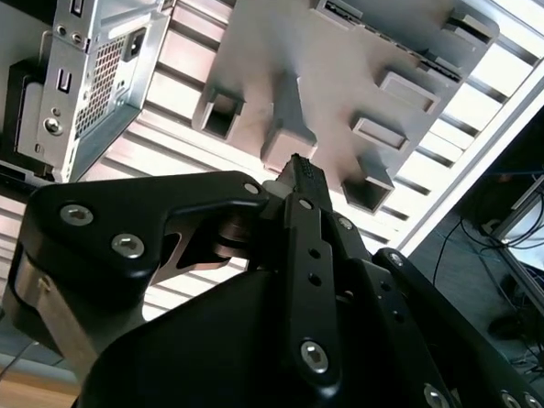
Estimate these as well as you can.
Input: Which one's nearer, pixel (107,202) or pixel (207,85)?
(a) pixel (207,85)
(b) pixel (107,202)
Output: (b) pixel (107,202)
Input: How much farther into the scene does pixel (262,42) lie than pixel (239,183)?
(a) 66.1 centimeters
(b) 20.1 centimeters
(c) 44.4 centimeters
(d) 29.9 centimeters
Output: (b) 20.1 centimeters
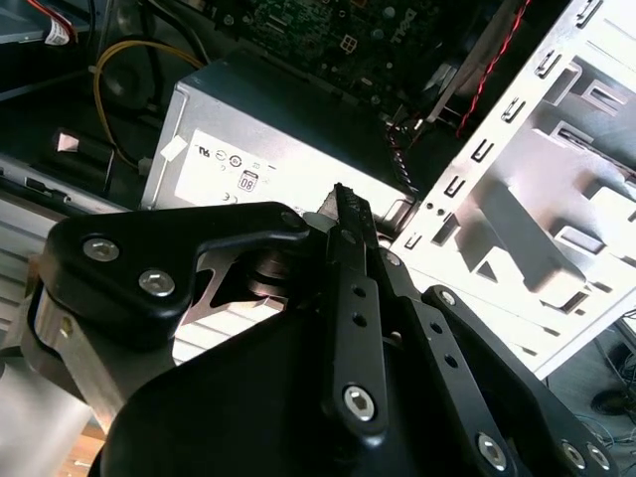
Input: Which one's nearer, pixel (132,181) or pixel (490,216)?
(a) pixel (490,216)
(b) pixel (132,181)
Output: (b) pixel (132,181)
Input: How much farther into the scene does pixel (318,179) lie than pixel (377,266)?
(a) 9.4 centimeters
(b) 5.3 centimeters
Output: (a) 9.4 centimeters
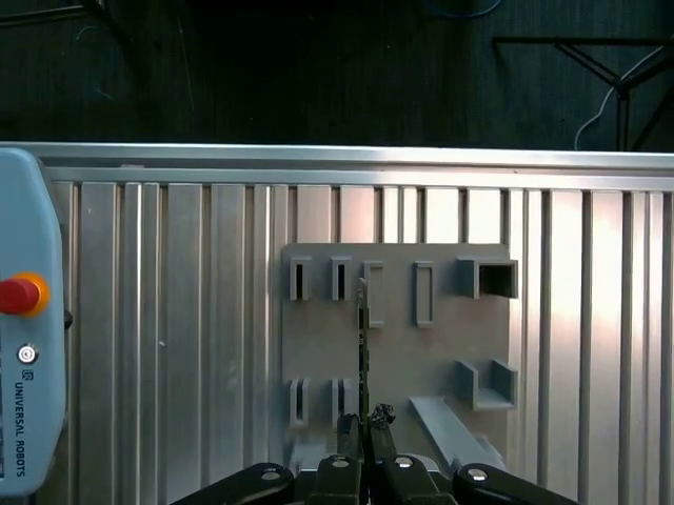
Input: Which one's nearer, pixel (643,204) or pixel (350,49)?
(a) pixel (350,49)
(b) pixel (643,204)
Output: (b) pixel (643,204)
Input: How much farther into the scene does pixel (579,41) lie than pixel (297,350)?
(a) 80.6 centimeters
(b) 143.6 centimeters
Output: (a) 80.6 centimeters
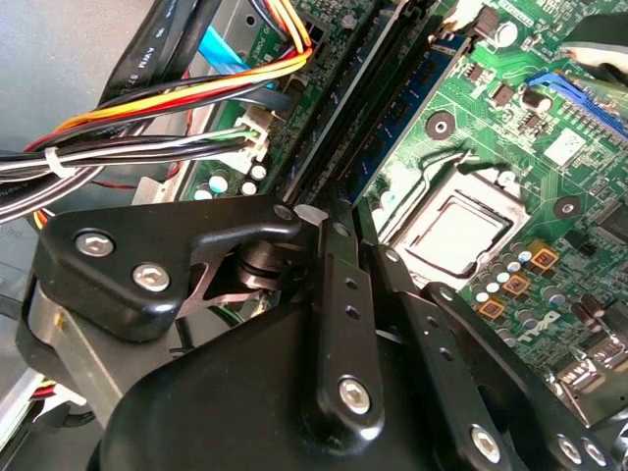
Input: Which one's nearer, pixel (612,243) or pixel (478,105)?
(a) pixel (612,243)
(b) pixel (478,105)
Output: (b) pixel (478,105)
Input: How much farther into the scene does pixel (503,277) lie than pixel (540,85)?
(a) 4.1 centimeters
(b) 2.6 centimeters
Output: (a) 4.1 centimeters
